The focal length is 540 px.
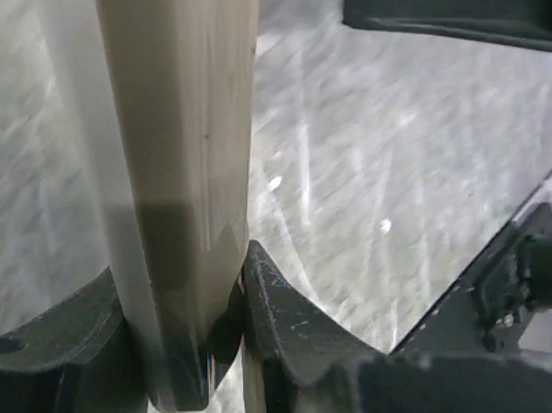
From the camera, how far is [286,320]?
0.298 ft

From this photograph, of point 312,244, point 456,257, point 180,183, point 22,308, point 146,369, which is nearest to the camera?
point 180,183

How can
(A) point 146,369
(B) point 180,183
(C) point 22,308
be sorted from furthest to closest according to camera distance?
(C) point 22,308, (A) point 146,369, (B) point 180,183

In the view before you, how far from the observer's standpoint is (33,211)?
19.2 cm

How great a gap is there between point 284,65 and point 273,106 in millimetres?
28

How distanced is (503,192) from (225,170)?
0.483 meters

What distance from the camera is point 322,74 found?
1.078 feet

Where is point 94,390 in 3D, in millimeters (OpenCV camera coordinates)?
(-24, 24, 70)

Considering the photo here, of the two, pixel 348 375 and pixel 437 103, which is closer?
pixel 348 375

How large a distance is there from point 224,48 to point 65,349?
4.6cm

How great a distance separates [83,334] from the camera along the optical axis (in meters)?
0.080

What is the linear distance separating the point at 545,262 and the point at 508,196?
0.239 feet

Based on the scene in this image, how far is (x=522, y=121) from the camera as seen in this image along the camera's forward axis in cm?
57.0

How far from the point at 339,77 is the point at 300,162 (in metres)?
0.072

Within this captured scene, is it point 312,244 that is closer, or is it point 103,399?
point 103,399

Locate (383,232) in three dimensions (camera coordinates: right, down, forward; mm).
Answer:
(70, 17, 360)

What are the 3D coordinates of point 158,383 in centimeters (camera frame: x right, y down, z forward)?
(-2.3, 3.4, 10.3)

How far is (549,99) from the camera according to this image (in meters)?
0.644

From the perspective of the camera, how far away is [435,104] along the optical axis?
0.434 m

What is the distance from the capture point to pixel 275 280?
0.112 m

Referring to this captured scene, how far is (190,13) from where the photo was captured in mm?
51

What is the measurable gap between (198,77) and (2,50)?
6.53 inches

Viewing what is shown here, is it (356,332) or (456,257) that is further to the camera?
(456,257)
